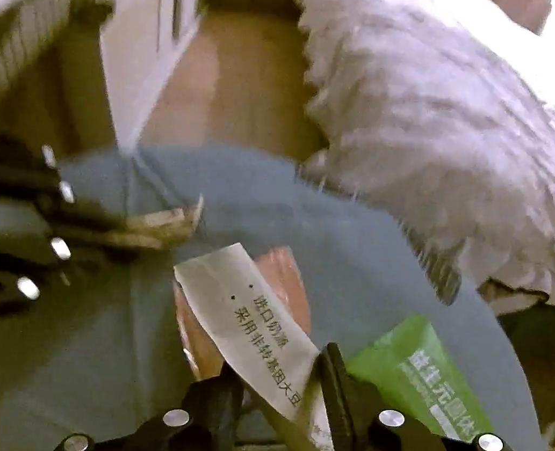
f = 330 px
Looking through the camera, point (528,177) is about 40.5 centimeters away.
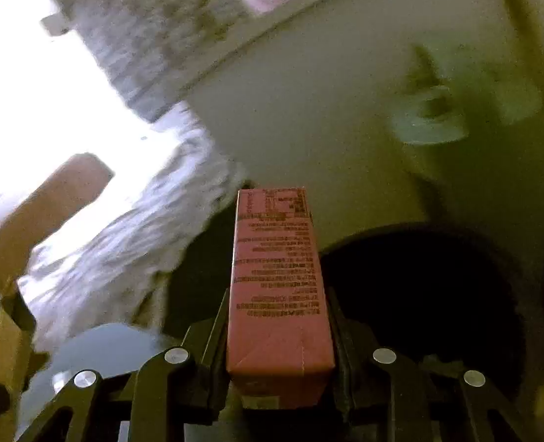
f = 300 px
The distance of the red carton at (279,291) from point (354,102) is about 40.1 centimeters.
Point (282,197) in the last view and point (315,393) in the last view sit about 7.5 centimeters from each other.
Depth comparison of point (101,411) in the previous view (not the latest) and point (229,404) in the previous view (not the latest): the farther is point (101,411) in the previous view (not the latest).
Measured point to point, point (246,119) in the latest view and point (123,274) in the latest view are 51.6 centimeters apart.
